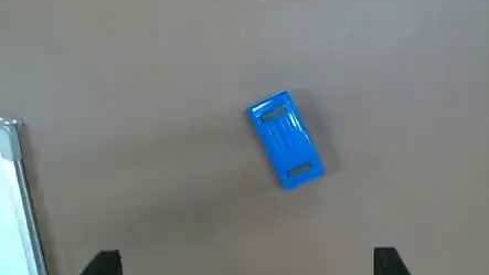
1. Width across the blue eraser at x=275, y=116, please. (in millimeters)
Best guess: 53 millimeters.
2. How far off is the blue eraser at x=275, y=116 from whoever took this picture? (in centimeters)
It's roughly 49 centimeters from the lens.
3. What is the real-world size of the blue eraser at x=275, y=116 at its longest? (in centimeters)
Estimated 10 centimeters.
